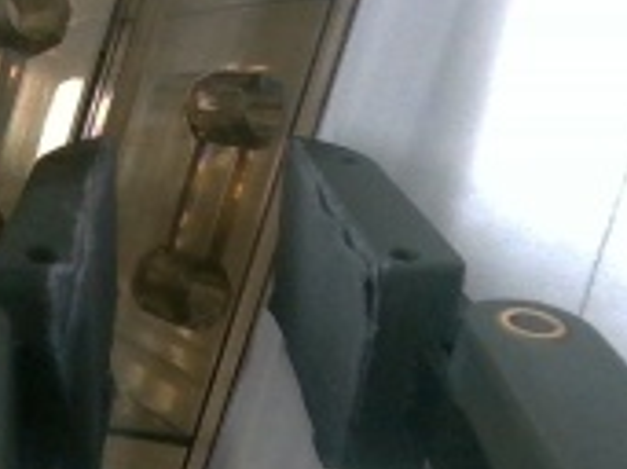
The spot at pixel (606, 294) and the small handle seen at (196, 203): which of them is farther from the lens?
the small handle seen at (196, 203)
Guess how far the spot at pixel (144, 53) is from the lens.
around 10.3 centimetres
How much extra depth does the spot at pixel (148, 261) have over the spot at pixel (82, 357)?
around 3.3 centimetres
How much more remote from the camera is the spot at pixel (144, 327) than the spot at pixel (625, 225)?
around 2.3 centimetres
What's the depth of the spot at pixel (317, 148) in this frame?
around 9.5 centimetres
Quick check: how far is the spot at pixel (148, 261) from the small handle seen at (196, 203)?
around 1.0 centimetres
